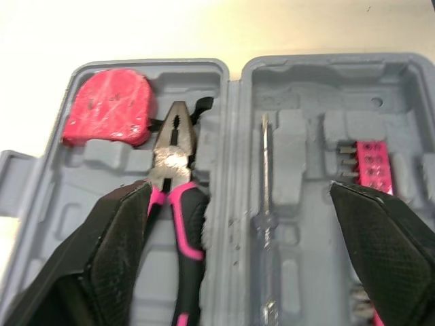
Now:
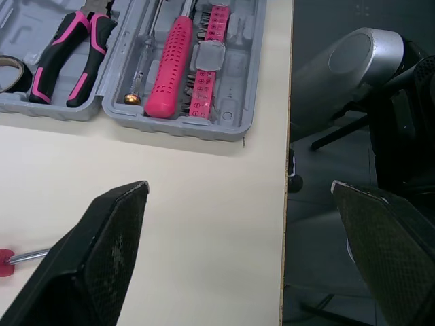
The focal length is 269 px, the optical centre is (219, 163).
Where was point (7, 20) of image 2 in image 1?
[47, 203]
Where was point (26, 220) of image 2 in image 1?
out of view
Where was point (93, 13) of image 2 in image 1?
[169, 180]
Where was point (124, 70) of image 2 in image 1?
[247, 304]
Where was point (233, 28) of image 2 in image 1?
[409, 185]
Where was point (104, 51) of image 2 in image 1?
[201, 257]
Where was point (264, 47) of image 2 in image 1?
out of view
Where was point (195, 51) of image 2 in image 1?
hidden
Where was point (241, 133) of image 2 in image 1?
out of view
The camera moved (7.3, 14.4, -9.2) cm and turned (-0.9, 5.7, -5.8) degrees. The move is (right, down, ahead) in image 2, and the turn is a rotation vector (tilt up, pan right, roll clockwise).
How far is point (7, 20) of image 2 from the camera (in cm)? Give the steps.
Same point in image 1: (47, 203)
Lens distortion: too large to triangulate
Depth ~ 24.5 cm
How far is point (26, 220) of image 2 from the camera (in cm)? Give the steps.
Same point in image 1: out of view, so can't triangulate
Depth ~ 19.5 cm
